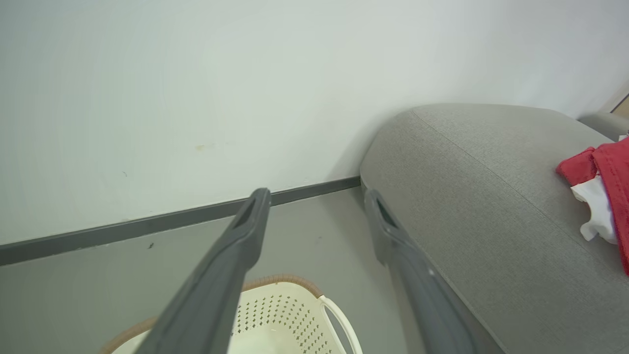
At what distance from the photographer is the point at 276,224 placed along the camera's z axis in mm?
607

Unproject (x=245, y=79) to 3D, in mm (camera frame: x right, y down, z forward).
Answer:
(-118, -183, 388)

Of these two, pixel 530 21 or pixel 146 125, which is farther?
pixel 530 21

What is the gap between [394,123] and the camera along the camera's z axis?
0.542 m

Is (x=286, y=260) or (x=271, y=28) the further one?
(x=286, y=260)

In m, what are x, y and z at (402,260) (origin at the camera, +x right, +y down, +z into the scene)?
(0.027, 0.022, 0.074)

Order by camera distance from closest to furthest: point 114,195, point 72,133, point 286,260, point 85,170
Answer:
point 72,133
point 85,170
point 114,195
point 286,260

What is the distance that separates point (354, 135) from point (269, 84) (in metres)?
0.273

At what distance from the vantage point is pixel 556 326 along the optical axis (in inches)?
13.23

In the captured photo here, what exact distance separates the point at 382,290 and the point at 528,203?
339 mm

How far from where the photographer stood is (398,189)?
1.746ft

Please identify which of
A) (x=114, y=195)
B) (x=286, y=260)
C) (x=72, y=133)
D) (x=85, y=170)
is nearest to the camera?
(x=72, y=133)

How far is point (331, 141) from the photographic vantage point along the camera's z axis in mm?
592

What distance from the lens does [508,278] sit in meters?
0.381

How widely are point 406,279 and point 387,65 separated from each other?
53.4 cm

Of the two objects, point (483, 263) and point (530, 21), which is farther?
point (530, 21)

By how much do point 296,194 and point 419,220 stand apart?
0.322 m

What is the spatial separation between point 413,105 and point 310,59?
1.140 ft

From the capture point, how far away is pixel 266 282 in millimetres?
358

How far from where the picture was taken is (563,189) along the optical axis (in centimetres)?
37.7

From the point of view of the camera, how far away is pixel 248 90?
40.3 cm

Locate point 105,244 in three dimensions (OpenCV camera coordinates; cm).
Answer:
(-43.2, 11.1, 46.4)

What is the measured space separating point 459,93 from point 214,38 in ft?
2.200
